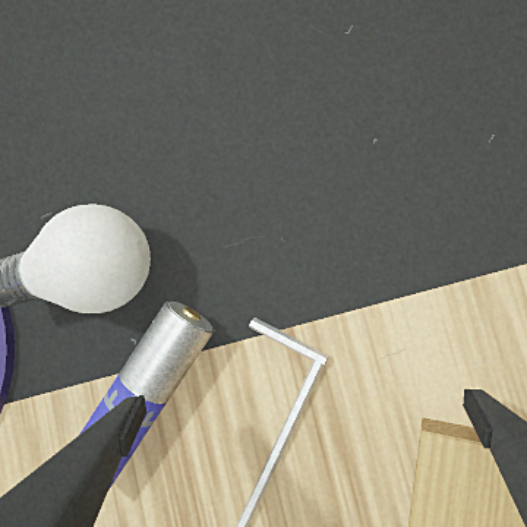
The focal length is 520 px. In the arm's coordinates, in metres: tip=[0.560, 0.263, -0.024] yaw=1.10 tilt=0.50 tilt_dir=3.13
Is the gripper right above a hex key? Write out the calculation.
Hex key: pixel (292, 416)
Spot straight below the gripper: (321, 388)
Gap right in the picture ≈ -0.009 m
Gap up in the picture ≈ -0.009 m
Picture right, in the arm's axes = (cos(yaw), sin(yaw)) = (cos(1.10), sin(1.10)) = (0.454, 0.891)
Picture up, in the arm's axes = (-sin(yaw), cos(yaw)) = (-0.891, 0.454)
Move = gap right · picture right + gap up · picture up = -0.009 · (0.454, 0.891) + (-0.009) · (-0.891, 0.454) = (0.004, -0.012) m
Target = tip + move = (0.560, 0.263) + (0.004, -0.012) = (0.564, 0.251) m
Length of the move = √(0.004² + (-0.012)²) = 0.013 m
Lined up (within 0.02 m)? 0.013 < 0.02, so yes
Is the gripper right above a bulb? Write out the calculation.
Bulb: pixel (73, 264)
Spot straight below the gripper: (321, 388)
Gap right in the picture ≈ -0.066 m
Gap up in the picture ≈ 0.039 m
Picture right, in the arm's axes = (cos(yaw), sin(yaw)) = (cos(1.10), sin(1.10)) = (0.454, 0.891)
Picture up, in the arm's axes = (-sin(yaw), cos(yaw)) = (-0.891, 0.454)
Move = gap right · picture right + gap up · picture up = -0.066 · (0.454, 0.891) + 0.039 · (-0.891, 0.454) = (-0.065, -0.041) m
Target = tip + move = (0.560, 0.263) + (-0.065, -0.041) = (0.495, 0.222) m
Length of the move = √((-0.065)² + (-0.041)²) = 0.077 m
Lined up (within 0.02 m)? 0.077 ≥ 0.02, so no
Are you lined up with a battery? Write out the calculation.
Battery: pixel (157, 366)
Spot straight below the gripper: (321, 388)
Gap right in the picture ≈ -0.048 m
Gap up in the picture ≈ 0.008 m
Picture right, in the arm's axes = (cos(yaw), sin(yaw)) = (cos(1.10), sin(1.10)) = (0.454, 0.891)
Picture up, in the arm's axes = (-sin(yaw), cos(yaw)) = (-0.891, 0.454)
Move = gap right · picture right + gap up · picture up = -0.048 · (0.454, 0.891) + 0.008 · (-0.891, 0.454) = (-0.029, -0.039) m
Target = tip + move = (0.560, 0.263) + (-0.029, -0.039) = (0.531, 0.224) m
Length of the move = √((-0.029)² + (-0.039)²) = 0.049 m
Lined up (within 0.02 m)? 0.049 ≥ 0.02, so no
